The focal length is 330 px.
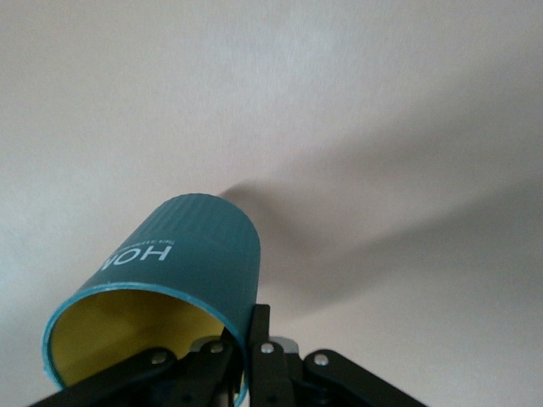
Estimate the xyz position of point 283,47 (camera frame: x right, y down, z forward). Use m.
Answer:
(0.006, -0.100, 0.207)

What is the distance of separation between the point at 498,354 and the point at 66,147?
1.213 feet

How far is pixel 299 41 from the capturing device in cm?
20.4

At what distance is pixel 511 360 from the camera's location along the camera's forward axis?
0.749ft

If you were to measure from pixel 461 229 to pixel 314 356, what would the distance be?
5.98 inches

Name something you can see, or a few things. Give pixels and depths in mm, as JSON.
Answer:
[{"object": "cup", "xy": [182, 275], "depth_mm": 118}]

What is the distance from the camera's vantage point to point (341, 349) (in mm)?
262

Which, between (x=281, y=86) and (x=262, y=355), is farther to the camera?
(x=281, y=86)

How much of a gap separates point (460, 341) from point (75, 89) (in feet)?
1.136

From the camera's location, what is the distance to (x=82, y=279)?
31.5 cm

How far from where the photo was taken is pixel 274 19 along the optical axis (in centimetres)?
20.3

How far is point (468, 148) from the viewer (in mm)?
197

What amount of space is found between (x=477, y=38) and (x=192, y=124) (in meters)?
0.184

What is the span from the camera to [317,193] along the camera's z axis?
22.9 centimetres

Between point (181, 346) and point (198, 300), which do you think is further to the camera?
point (181, 346)

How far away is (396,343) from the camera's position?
0.247m

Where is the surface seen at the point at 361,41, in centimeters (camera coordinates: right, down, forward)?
(5.3, -9.7, 19.5)

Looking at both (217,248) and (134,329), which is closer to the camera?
(217,248)
